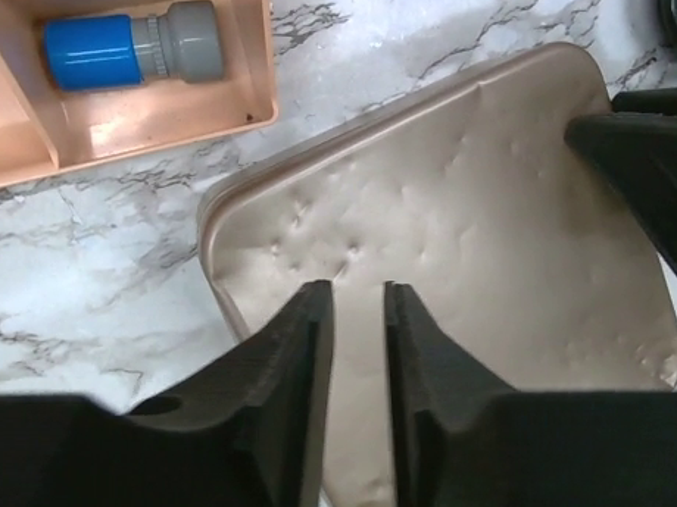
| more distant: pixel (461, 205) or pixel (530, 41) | pixel (530, 41) |
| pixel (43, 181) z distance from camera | 25.3 centimetres |
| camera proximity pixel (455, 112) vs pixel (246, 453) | pixel (246, 453) |
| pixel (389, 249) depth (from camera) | 22.8 centimetres |
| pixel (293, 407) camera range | 9.7 centimetres |
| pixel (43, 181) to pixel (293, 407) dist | 20.4 centimetres |
